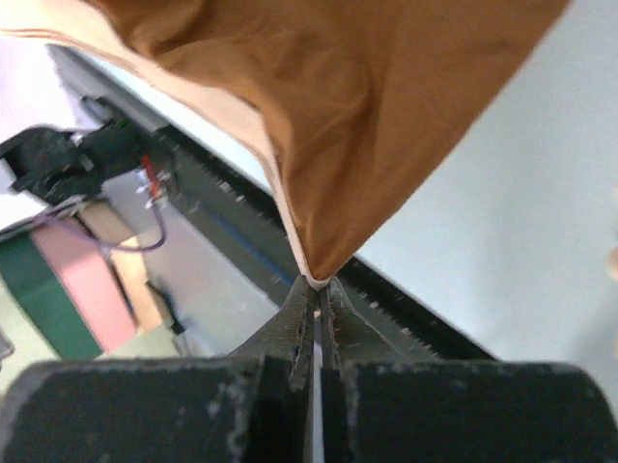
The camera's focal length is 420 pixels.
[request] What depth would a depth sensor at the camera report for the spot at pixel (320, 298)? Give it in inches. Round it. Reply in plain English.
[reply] The distance between the lens and the spot at pixel (320, 298) is 5 inches.
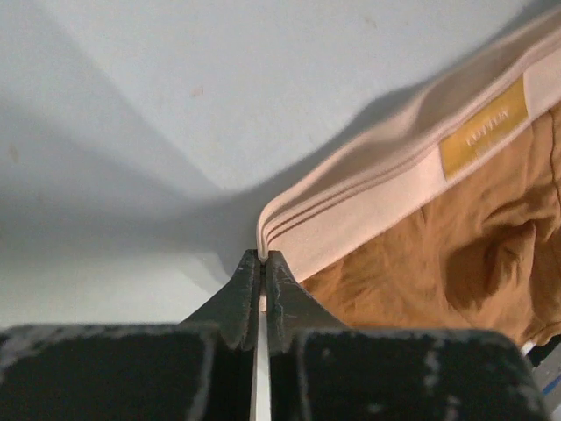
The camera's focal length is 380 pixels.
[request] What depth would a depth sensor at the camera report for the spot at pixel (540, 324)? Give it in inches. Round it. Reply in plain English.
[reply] The distance between the lens and the spot at pixel (540, 324) is 10 inches.
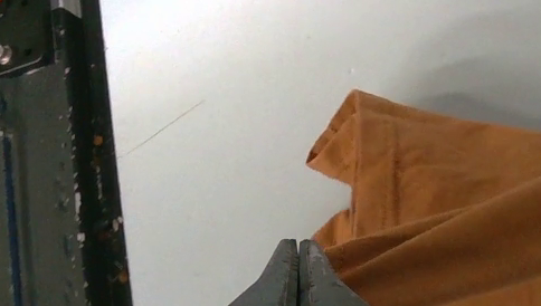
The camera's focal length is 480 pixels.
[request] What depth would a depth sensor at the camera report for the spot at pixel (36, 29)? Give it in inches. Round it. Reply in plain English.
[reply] The distance between the lens and the spot at pixel (36, 29) is 15 inches.
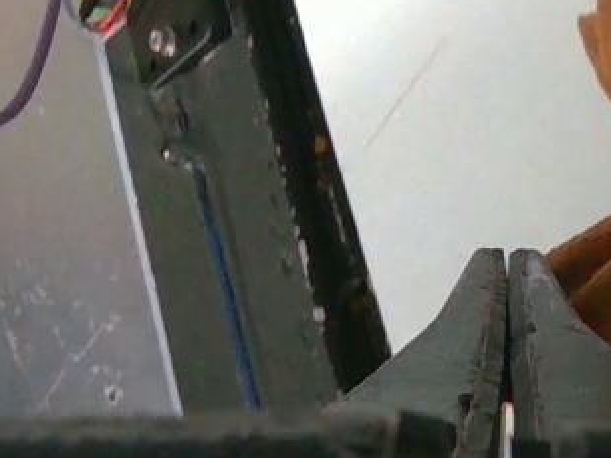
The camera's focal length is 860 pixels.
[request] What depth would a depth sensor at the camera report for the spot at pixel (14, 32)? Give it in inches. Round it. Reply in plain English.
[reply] The distance between the lens and the spot at pixel (14, 32) is 23 inches.
